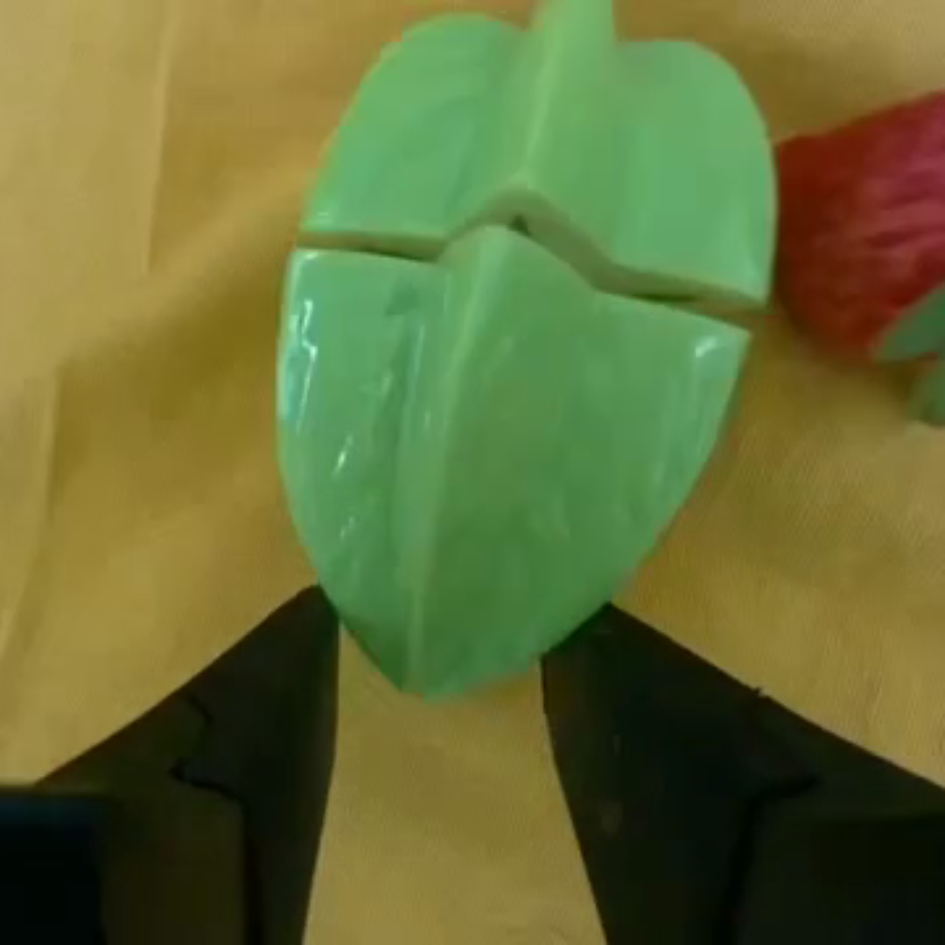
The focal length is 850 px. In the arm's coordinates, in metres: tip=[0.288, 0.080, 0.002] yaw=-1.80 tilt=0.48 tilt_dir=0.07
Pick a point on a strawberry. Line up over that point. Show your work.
Strawberry: pixel (912, 211)
Where the gripper would land: (446, 629)
Offset right in the picture ≈ 0.052 m
Offset up in the picture ≈ 0.045 m
Picture right, in the arm's axes = (cos(yaw), sin(yaw)) = (cos(-1.80), sin(-1.80)) = (-0.227, -0.974)
Picture up, in the arm's axes = (-sin(yaw), cos(yaw)) = (0.974, -0.227)
Move = offset right × picture right + offset up × picture up = 0.052 × (-0.227, -0.974) + 0.045 × (0.974, -0.227) = (0.032, -0.061) m
Target = tip + move = (0.288, 0.080) + (0.032, -0.061) = (0.320, 0.019) m
Length of the move = √(0.032² + (-0.061)²) = 0.069 m
Lined up to begin with (within 0.02 m)? 0.069 ≥ 0.02, so no
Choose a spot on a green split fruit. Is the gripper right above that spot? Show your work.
Green split fruit: pixel (518, 355)
Where the gripper would land: (446, 629)
Offset right in the picture ≈ 0.009 m
Offset up in the picture ≈ 0.027 m
Picture right, in the arm's axes = (cos(yaw), sin(yaw)) = (cos(-1.80), sin(-1.80)) = (-0.227, -0.974)
Picture up, in the arm's axes = (-sin(yaw), cos(yaw)) = (0.974, -0.227)
Move = offset right × picture right + offset up × picture up = 0.009 × (-0.227, -0.974) + 0.027 × (0.974, -0.227) = (0.024, -0.015) m
Target = tip + move = (0.288, 0.080) + (0.024, -0.015) = (0.312, 0.065) m
Length of the move = √(0.024² + (-0.015)²) = 0.028 m
Lined up (within 0.02 m)? 0.028 ≥ 0.02, so no
